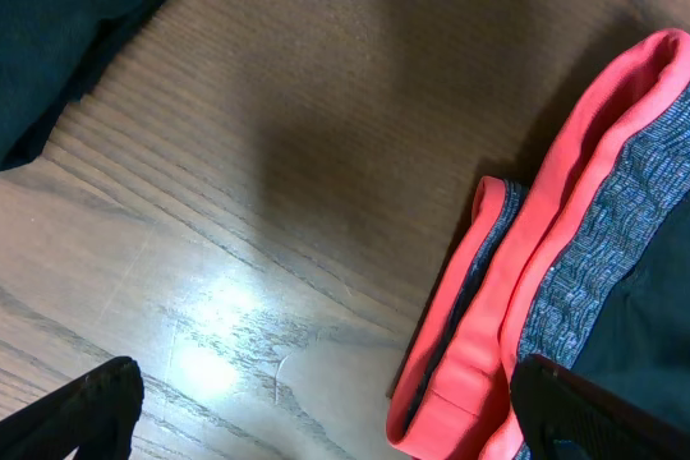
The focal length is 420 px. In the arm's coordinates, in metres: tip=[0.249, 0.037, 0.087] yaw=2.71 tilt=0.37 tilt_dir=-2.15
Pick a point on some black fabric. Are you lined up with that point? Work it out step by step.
Black fabric: at (14, 55)
Spot straight below the gripper: (314, 283)
Error right in the picture ≈ -0.106 m
Error up in the picture ≈ 0.089 m
Picture right, in the arm's axes = (cos(yaw), sin(yaw)) = (cos(2.71), sin(2.71)) = (-0.908, 0.418)
Picture up, in the arm's axes = (-sin(yaw), cos(yaw)) = (-0.418, -0.908)
Move = error right × picture right + error up × picture up = -0.106 × (-0.908, 0.418) + 0.089 × (-0.418, -0.908) = (0.059, -0.125) m
Target = tip + move = (0.249, 0.037) + (0.059, -0.125) = (0.308, -0.088) m
Distance to move = √(0.059² + (-0.125)²) = 0.138 m
Lined up (within 0.02 m)? 0.138 ≥ 0.02, so no
